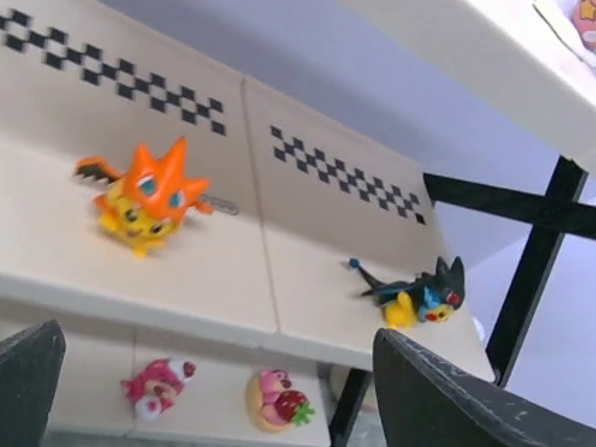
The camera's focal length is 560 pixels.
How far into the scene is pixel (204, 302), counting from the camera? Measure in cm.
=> I'd say 31 centimeters.
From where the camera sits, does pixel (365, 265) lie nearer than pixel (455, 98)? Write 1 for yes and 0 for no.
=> 1
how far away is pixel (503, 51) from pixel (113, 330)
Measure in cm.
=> Somewhere around 41 centimeters.
